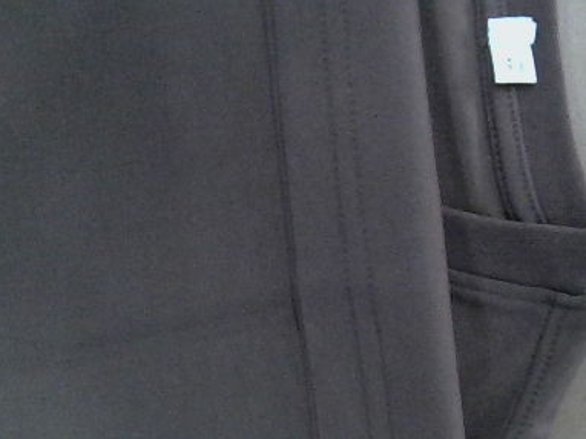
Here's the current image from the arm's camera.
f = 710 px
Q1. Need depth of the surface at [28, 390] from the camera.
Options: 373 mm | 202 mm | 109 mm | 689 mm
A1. 202 mm

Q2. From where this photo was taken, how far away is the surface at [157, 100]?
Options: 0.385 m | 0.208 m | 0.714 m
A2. 0.208 m

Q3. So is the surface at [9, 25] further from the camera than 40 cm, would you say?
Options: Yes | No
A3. No

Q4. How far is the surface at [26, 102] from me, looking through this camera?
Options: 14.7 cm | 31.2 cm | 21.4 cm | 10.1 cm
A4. 21.4 cm

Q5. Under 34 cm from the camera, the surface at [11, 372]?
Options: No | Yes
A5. Yes

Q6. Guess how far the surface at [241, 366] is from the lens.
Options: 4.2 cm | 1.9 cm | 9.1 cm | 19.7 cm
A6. 19.7 cm

